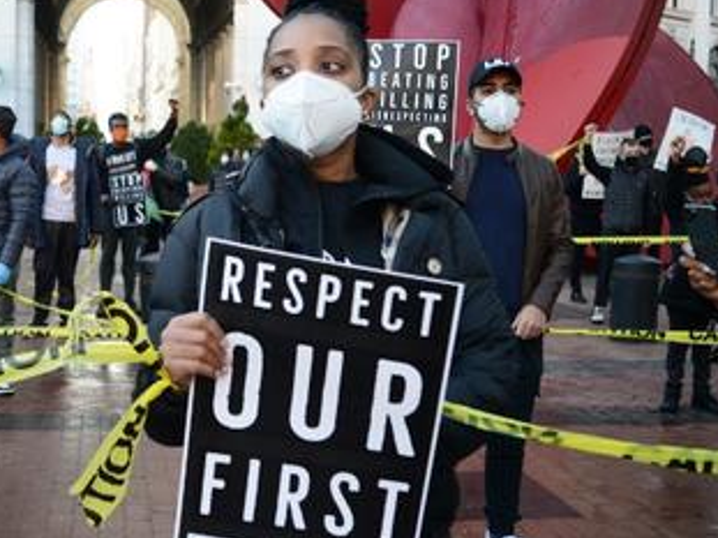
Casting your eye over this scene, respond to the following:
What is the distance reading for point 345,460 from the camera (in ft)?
7.19

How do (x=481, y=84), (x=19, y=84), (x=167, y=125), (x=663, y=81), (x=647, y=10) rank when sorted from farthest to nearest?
(x=19, y=84) → (x=663, y=81) → (x=167, y=125) → (x=647, y=10) → (x=481, y=84)

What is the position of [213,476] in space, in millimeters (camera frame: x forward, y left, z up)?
(2159, 287, -410)

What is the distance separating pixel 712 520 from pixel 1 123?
584cm

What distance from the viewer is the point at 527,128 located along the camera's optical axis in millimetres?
9081

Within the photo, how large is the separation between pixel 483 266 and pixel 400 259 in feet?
0.70

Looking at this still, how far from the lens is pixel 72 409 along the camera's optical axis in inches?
313

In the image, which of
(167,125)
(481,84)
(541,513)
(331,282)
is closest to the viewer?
(331,282)

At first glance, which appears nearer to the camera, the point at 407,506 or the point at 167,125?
the point at 407,506

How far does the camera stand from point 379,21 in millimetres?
11270

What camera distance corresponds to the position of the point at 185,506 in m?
2.15

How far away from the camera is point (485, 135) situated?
501cm

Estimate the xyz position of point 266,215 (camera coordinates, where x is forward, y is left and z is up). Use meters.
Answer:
(2.23, 0.19, 0.11)

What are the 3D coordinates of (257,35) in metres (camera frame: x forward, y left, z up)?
(38.24, 3.55, 8.15)

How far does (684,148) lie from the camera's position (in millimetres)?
11619

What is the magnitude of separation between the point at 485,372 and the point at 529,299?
264 cm

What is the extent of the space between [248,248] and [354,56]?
533 millimetres

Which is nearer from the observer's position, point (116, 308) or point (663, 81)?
point (116, 308)

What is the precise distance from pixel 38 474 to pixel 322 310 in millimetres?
4649

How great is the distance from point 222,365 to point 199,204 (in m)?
0.43

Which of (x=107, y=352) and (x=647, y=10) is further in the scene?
(x=647, y=10)

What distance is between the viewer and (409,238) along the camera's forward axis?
7.49 ft

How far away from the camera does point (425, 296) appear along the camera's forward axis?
215 centimetres
